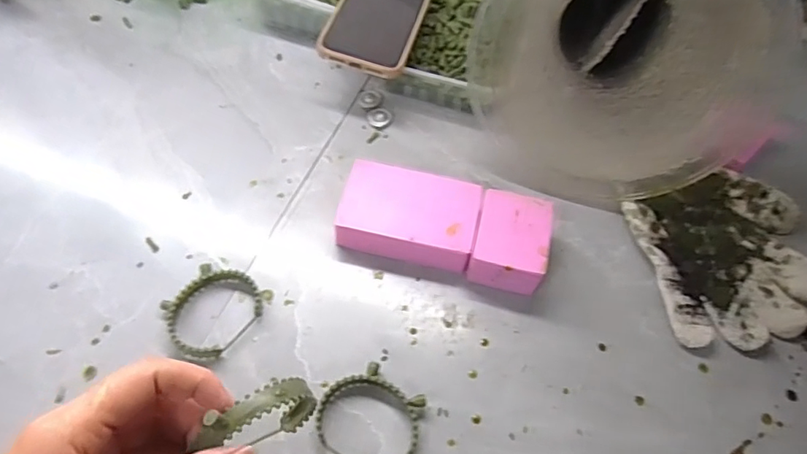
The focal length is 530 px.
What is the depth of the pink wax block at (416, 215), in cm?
42.6
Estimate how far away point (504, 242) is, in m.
0.394
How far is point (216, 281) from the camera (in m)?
0.377
